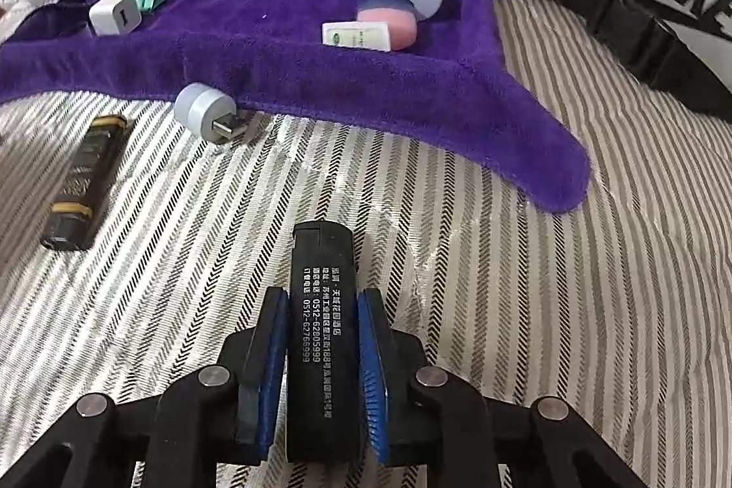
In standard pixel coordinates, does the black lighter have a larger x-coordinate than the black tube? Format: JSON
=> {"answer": "yes"}
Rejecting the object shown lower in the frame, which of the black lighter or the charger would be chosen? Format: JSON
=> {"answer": "the charger"}
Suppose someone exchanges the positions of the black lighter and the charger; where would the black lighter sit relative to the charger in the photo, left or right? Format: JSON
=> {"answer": "left"}
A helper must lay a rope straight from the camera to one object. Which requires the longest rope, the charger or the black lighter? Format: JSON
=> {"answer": "the charger"}
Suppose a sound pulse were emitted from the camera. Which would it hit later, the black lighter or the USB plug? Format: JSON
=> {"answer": "the USB plug"}
